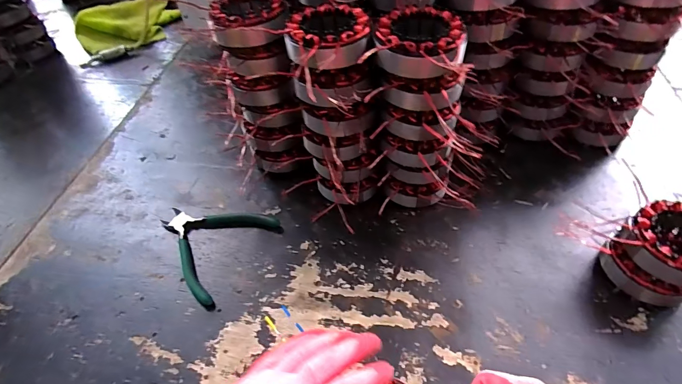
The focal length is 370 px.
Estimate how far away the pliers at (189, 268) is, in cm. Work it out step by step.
Edge pixels: (278, 219), (201, 306)
True size across the line of sight ~ 14.7 cm
Apparent size = sqrt((278 - 201)**2 + (306 - 219)**2) = 116 px
Depth = focal length * true size / apparent size = 370 * 14.7 / 116 = 46.9 cm
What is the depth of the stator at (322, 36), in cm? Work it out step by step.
Edge pixels: (284, 35), (369, 35)
True size across the line of sight ~ 8.8 cm
Apparent size = 369 - 284 = 85 px
Depth = focal length * true size / apparent size = 370 * 8.8 / 85 = 38.3 cm
